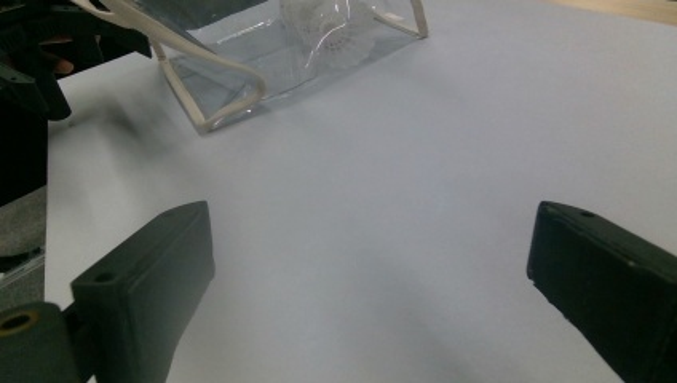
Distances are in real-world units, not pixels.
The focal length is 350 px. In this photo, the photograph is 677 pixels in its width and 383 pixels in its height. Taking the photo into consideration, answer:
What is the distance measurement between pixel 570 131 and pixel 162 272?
254 millimetres

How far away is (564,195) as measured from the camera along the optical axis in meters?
0.195

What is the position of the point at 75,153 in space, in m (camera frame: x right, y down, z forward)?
(-0.248, -0.035, 0.325)

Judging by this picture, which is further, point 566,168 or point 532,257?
point 566,168

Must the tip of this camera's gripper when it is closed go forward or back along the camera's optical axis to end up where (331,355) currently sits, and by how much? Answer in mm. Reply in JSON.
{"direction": "forward", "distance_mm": 44}

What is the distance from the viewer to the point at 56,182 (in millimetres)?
298

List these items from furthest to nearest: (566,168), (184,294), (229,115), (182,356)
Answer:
(229,115), (566,168), (182,356), (184,294)

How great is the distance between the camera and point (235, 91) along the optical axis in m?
0.331

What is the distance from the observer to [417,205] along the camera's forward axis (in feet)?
0.686

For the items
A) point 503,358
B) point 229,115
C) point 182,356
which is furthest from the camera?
point 229,115

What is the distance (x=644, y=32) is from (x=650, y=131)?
13.6cm

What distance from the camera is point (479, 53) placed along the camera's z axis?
31.5cm

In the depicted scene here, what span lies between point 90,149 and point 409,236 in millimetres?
312

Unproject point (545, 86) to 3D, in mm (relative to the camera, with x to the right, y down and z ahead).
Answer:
(159, -80, 265)

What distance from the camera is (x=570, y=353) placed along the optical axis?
139 millimetres

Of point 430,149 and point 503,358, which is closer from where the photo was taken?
point 503,358

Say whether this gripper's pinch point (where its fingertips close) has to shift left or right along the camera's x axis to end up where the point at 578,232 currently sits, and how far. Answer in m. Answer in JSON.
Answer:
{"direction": "right", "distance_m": 0.044}

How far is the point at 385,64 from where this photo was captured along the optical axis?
0.333 m

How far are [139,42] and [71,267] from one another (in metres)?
0.202

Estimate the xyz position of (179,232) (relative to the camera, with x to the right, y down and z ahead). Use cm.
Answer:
(-3.4, 0.9, 7.4)

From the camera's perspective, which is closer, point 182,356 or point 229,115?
point 182,356

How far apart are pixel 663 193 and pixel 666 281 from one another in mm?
173

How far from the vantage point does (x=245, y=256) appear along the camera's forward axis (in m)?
0.206

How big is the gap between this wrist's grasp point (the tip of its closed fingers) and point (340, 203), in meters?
0.108

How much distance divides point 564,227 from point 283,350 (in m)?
0.132

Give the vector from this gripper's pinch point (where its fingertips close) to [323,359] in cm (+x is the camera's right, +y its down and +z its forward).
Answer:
(-1.5, 7.0, 4.4)

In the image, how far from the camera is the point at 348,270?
185 millimetres
